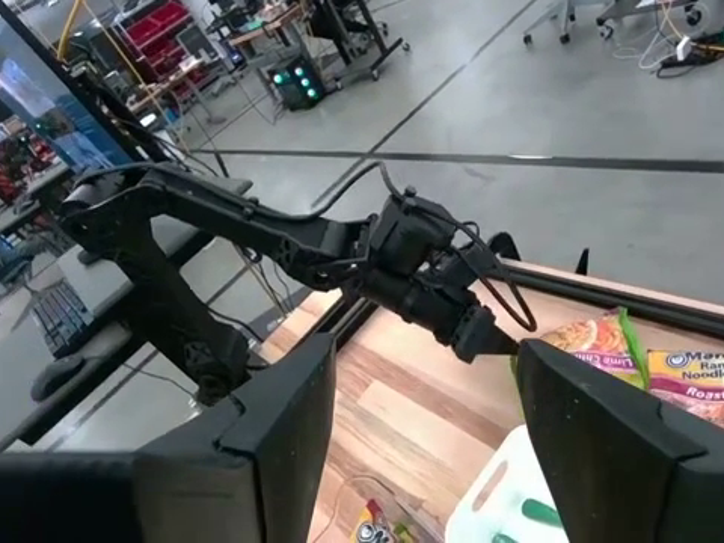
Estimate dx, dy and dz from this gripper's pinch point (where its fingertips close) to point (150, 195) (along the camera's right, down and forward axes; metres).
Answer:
(-0.230, -0.096, 0.398)

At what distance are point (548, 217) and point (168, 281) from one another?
6.199ft

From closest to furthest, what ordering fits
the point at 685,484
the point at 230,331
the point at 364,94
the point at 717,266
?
1. the point at 685,484
2. the point at 230,331
3. the point at 717,266
4. the point at 364,94

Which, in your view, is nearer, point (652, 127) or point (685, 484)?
point (685, 484)

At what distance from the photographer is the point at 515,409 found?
0.569 m

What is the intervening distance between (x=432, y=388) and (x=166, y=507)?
63.8 cm

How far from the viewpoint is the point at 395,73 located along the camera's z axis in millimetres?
4672

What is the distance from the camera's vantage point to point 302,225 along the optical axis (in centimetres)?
53.5

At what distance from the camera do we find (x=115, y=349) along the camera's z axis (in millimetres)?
1073

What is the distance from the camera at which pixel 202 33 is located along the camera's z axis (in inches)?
213.55

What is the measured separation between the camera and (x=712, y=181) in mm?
1831

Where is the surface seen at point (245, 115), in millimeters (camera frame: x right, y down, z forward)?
(-1402, -1883, 5988)

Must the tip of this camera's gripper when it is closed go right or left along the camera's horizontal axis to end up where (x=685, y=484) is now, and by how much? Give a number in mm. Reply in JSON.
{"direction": "right", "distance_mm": 22}

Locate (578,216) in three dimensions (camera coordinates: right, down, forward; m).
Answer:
(0.927, -0.236, 2.058)

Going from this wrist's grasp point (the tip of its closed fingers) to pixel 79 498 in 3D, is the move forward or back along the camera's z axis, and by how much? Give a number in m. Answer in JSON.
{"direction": "back", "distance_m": 0.073}

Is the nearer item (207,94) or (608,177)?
(608,177)

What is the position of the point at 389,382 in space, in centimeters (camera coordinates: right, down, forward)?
(4.0, 15.7, 69.6)

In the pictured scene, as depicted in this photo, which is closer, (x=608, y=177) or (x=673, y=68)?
(x=608, y=177)

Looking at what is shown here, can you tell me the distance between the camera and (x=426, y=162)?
3093mm

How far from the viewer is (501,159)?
269.5 centimetres

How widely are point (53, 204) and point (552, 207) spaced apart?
2997 millimetres

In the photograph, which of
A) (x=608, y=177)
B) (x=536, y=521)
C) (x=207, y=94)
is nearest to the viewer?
(x=536, y=521)

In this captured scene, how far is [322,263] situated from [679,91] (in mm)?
2620

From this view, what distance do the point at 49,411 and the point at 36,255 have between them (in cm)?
297.0

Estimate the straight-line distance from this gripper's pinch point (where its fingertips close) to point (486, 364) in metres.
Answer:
0.559

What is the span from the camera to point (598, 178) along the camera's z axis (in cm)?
217.7

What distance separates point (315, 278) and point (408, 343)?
0.260m
